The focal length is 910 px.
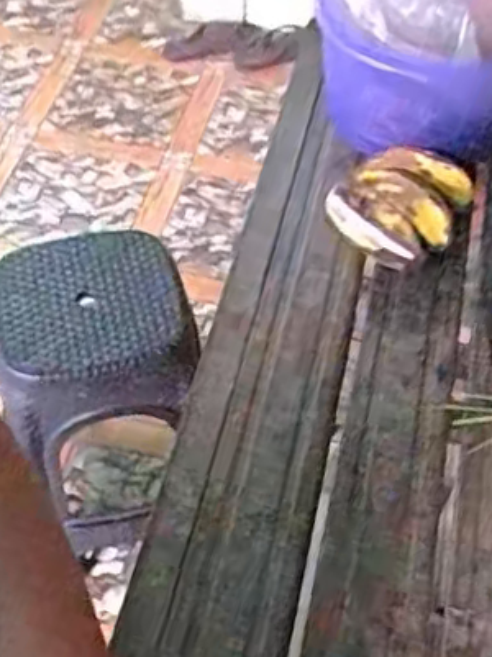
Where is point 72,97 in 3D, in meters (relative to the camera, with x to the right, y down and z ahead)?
(-0.424, -0.564, 2.328)

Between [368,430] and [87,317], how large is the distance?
0.772 m

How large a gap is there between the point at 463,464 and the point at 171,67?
6.501ft

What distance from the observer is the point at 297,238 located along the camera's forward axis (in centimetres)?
71.1

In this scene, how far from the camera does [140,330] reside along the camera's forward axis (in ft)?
4.260

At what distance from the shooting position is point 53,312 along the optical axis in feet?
4.287

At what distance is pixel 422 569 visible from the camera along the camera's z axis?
1.751ft

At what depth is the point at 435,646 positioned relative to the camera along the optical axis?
0.504 metres

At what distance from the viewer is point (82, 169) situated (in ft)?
6.884

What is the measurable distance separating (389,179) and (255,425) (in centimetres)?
23.0

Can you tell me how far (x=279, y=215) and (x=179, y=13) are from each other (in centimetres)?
212.4

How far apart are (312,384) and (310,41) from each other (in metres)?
1.995

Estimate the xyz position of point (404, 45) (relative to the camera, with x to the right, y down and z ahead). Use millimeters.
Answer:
(121, -215, 714)

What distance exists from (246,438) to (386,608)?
14.7 cm

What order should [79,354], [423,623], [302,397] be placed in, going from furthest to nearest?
1. [79,354]
2. [302,397]
3. [423,623]

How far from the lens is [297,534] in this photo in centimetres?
55.6

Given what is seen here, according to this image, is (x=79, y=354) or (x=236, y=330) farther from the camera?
(x=79, y=354)

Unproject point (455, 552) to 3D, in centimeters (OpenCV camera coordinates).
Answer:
(12.7, 13.7, 54.3)

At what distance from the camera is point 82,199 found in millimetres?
2085

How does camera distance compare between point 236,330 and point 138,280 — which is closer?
point 236,330

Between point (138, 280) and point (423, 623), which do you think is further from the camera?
point (138, 280)

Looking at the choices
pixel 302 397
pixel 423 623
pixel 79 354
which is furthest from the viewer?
pixel 79 354

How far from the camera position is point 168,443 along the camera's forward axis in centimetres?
166.9
